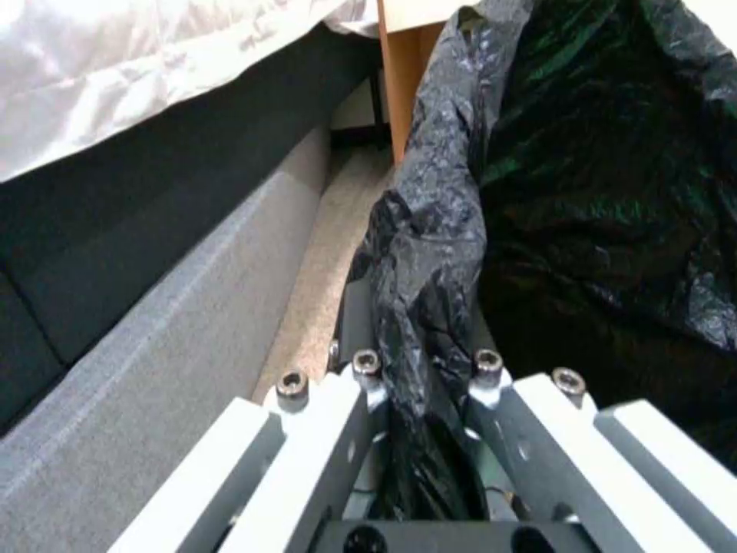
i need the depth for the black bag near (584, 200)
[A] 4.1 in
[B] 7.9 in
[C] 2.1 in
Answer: [B]
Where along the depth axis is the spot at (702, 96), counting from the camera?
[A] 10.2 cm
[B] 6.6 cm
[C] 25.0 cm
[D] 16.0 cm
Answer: [D]
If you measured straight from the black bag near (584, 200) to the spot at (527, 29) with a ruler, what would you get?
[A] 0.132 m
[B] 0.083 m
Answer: [B]
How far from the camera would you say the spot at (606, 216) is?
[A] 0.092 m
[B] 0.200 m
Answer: [B]
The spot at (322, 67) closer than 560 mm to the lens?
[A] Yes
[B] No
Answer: [B]
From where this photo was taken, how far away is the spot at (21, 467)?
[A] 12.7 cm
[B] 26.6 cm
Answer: [B]
